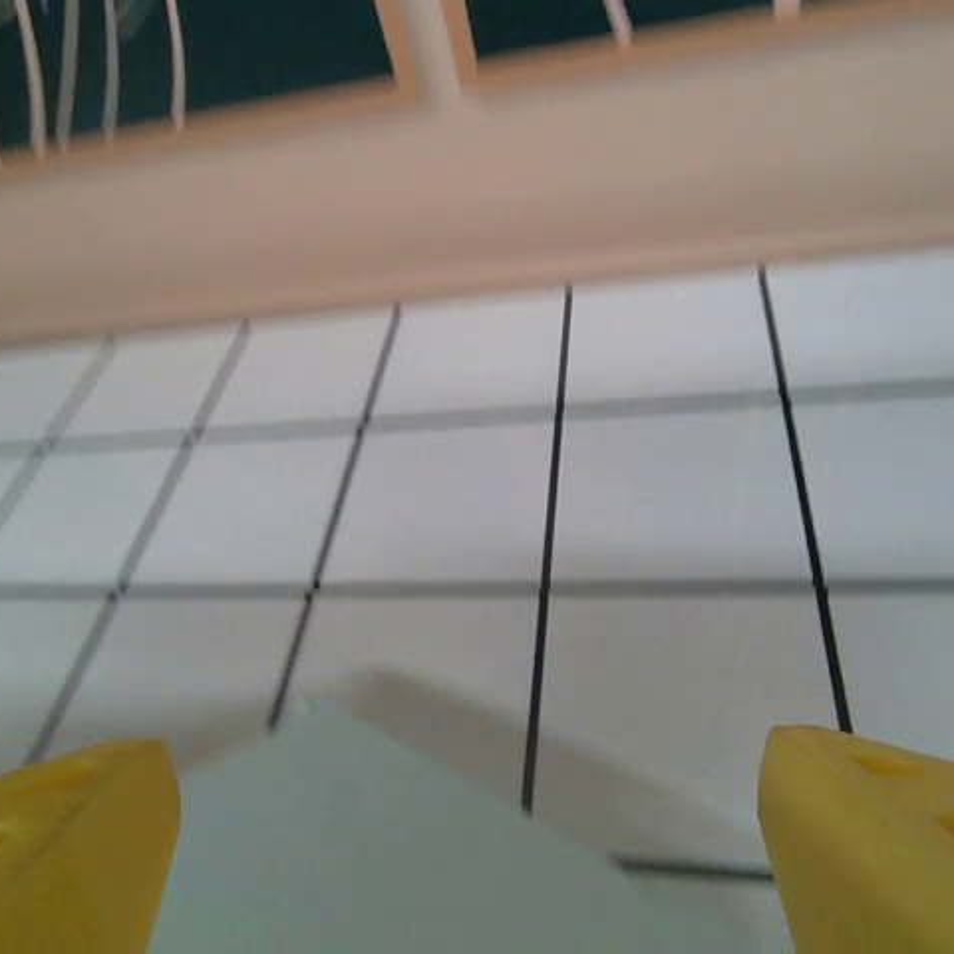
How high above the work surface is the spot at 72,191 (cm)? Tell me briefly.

The spot at 72,191 is 8.5 cm above the work surface.

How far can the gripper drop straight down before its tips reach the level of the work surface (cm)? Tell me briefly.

The tool tip's height over the work surface is 16.8 cm.

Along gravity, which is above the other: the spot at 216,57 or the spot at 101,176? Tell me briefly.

Of the spot at 216,57 and the spot at 101,176, the spot at 216,57 is higher.

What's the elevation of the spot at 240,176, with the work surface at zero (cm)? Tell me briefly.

The spot at 240,176 is 7.7 cm above the work surface.

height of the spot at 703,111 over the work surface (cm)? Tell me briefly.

Measured up from the work surface, the spot at 703,111 is at 7.2 cm.

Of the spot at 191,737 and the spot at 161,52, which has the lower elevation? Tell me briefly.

The one that's lower is the spot at 191,737.

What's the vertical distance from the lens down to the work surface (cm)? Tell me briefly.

The camera is 25.7 cm above the work surface.

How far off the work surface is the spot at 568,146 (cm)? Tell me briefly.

Measured up from the work surface, the spot at 568,146 is at 6.5 cm.

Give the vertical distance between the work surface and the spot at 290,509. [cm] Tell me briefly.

Relative to the work surface, the height of the spot at 290,509 is 0.0 cm.

